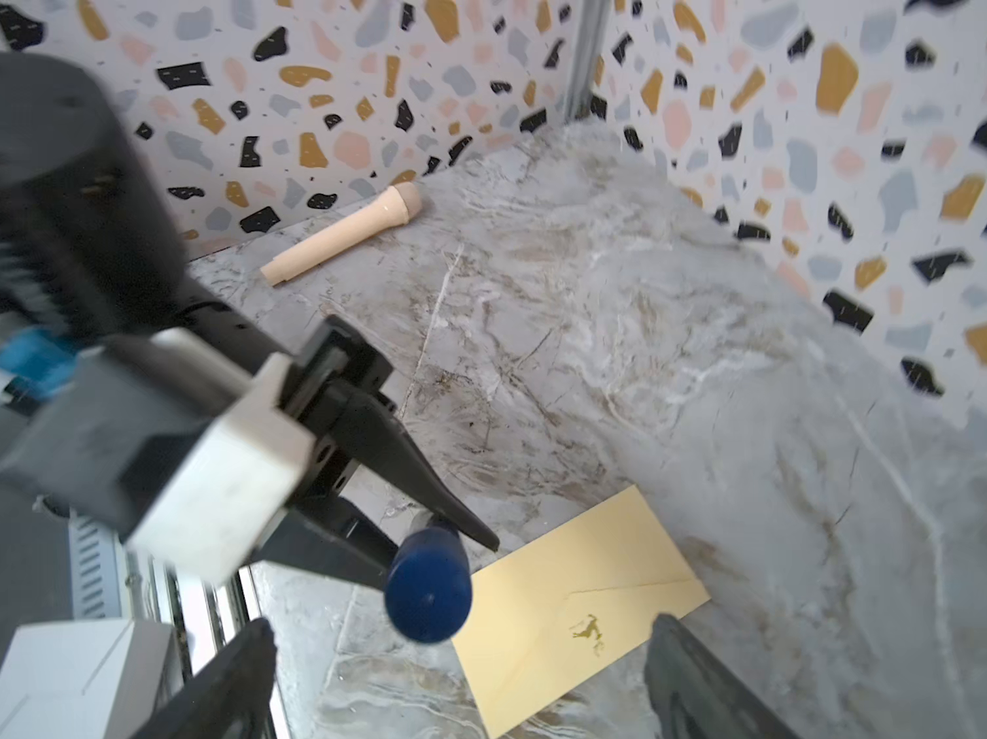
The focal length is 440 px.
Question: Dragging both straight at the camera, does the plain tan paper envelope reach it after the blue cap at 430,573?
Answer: yes

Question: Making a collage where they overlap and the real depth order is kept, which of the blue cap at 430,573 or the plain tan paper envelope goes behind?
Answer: the plain tan paper envelope

